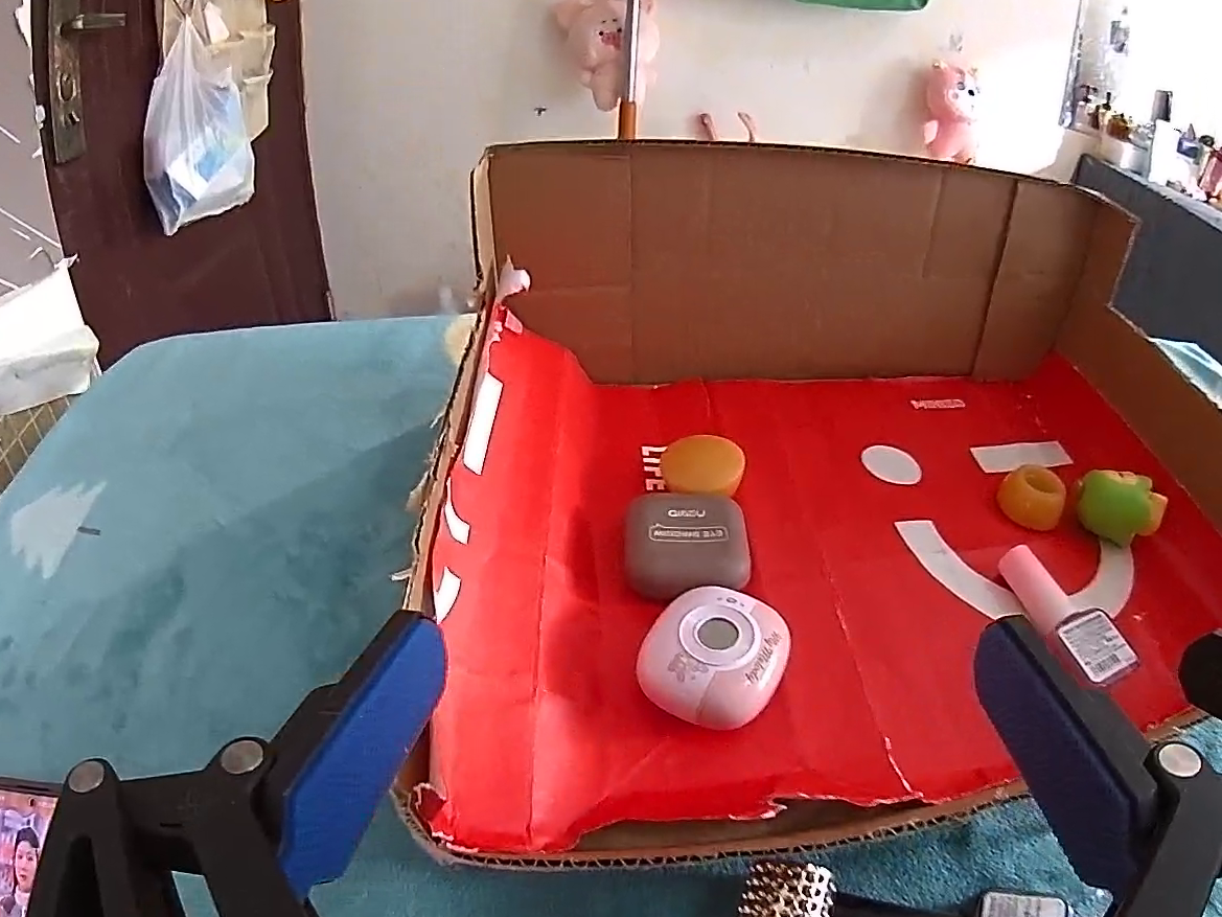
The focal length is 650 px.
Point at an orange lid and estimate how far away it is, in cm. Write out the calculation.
Location: (705, 464)
Endpoints: (661, 460), (744, 467)
Size in the image = sqrt((744 - 661)^2 + (467 - 460)^2) = 83 px
Actual size ≈ 3.7 cm
Depth = focal length * actual size / size in the image = 650 * 3.7 / 83 = 29.0 cm
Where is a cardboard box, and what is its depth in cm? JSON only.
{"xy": [817, 260], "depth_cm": 33.4}
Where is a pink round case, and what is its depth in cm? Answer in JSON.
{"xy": [715, 655], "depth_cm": 19.9}
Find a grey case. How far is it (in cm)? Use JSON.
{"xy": [689, 545], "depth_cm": 24.6}
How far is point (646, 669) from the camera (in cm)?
20.0
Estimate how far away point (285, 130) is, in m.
1.00
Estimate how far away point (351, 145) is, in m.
1.15
